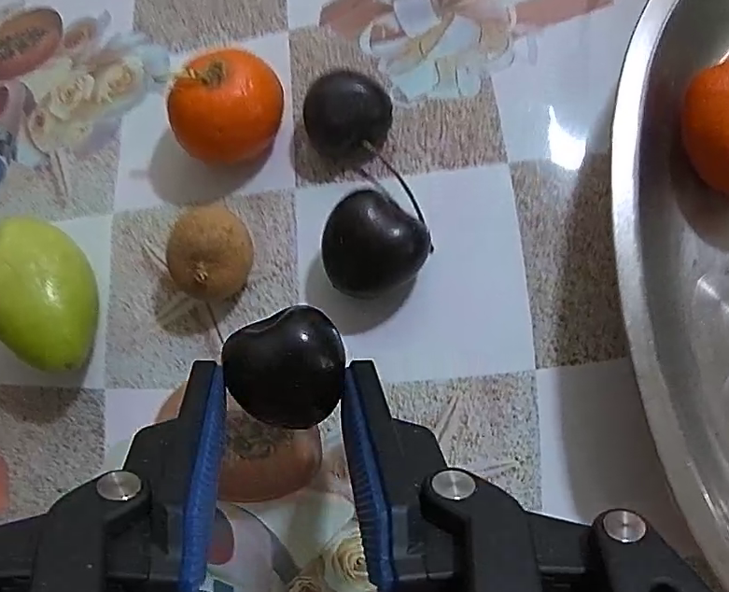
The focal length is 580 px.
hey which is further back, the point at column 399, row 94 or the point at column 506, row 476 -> The point at column 399, row 94.
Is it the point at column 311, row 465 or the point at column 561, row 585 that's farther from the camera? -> The point at column 311, row 465.
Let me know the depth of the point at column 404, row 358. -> 15.8cm.
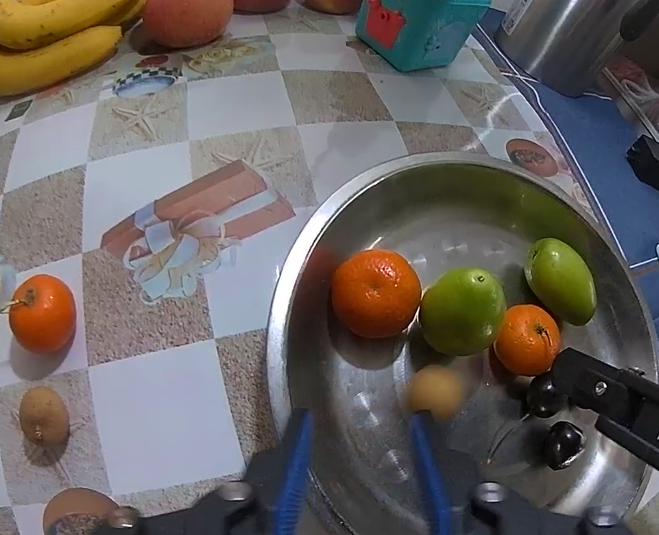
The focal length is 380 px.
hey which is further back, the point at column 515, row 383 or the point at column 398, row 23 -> The point at column 398, row 23.
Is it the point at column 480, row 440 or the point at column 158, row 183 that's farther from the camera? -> The point at column 158, row 183.
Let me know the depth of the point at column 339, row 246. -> 17.2cm.
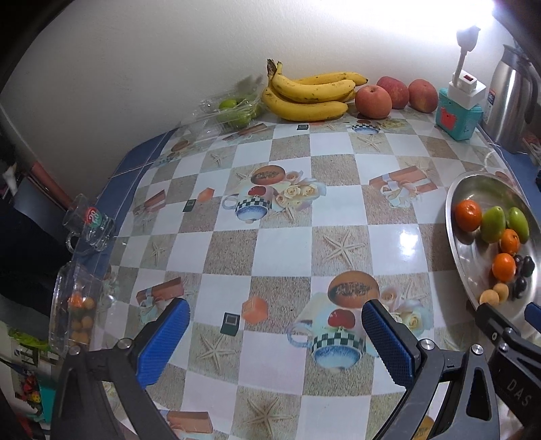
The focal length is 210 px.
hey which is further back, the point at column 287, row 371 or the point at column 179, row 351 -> The point at column 179, row 351.
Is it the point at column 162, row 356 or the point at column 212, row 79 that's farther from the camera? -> The point at column 212, row 79.
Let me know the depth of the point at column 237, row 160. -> 33.1cm.
